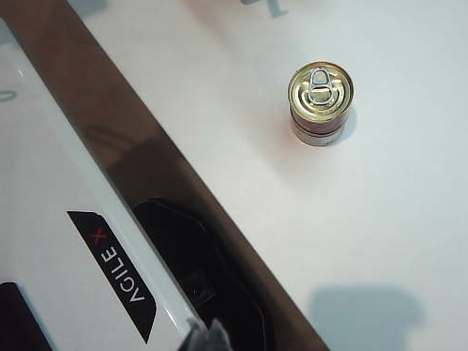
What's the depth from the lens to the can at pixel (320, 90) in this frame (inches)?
Looks like 14.0 inches.
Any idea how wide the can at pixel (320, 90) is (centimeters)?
Maybe 5.1 centimeters.
